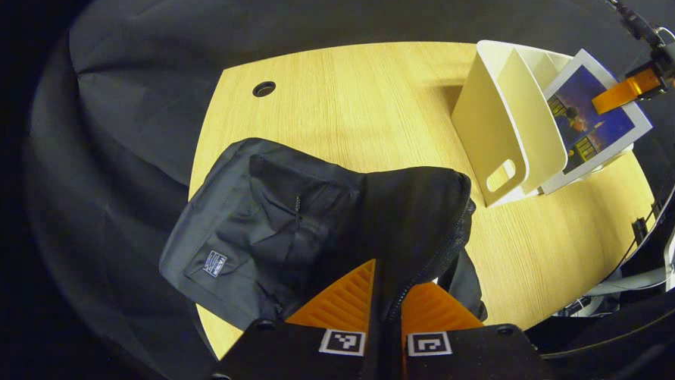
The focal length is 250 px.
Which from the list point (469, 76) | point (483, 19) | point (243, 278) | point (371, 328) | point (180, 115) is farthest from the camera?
point (180, 115)

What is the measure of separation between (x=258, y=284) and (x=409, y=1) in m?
0.665

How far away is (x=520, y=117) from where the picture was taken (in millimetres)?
296

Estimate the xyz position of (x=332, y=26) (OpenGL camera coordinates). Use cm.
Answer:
(-3.4, 43.9, -45.7)

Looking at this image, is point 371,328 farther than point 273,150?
No

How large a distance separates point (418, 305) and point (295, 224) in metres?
0.243

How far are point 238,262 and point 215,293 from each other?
56 millimetres

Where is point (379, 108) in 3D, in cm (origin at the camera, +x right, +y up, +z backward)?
(8.0, 18.6, -45.5)

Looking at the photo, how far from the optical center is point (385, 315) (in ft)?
0.289

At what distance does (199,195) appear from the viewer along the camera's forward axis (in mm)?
325

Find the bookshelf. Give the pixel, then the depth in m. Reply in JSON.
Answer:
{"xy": [500, 121], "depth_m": 0.265}

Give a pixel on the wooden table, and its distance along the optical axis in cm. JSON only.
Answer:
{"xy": [371, 99], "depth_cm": 46.6}

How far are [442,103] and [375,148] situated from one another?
19.4 centimetres

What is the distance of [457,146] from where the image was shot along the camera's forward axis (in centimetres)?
40.3

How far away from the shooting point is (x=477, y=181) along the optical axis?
0.372 meters

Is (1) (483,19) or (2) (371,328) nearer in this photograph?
(2) (371,328)

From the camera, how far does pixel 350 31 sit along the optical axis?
480 millimetres

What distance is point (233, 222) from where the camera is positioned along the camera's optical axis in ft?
1.035

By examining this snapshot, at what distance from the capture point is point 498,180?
0.334 metres

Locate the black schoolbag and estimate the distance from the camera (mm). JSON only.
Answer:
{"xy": [294, 221], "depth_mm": 322}
